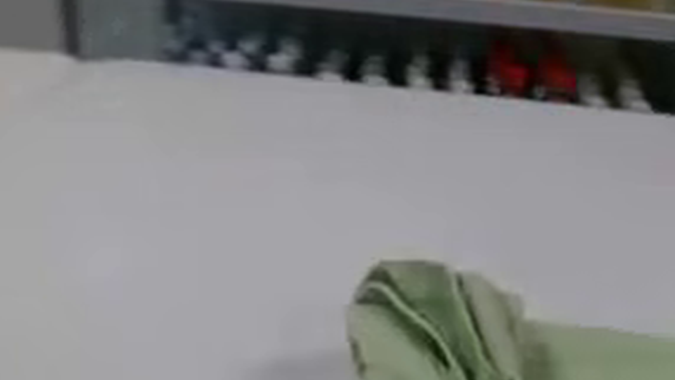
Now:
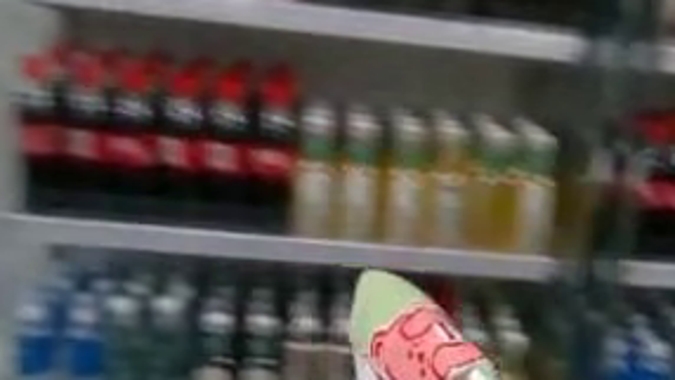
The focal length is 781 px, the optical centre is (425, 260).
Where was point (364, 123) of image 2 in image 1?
out of view
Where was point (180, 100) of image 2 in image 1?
out of view
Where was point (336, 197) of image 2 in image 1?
out of view
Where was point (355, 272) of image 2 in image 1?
[470, 41]
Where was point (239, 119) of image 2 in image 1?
out of view
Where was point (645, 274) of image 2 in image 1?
out of view
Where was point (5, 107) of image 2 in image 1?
out of view
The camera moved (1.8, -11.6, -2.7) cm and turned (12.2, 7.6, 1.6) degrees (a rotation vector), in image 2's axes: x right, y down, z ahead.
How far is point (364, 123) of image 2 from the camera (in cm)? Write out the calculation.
In image 1: out of view, so can't triangulate
Depth by eye ~ 125.4 cm
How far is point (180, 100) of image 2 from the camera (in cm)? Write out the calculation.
In image 1: out of view, so can't triangulate
Depth by eye ~ 119.8 cm
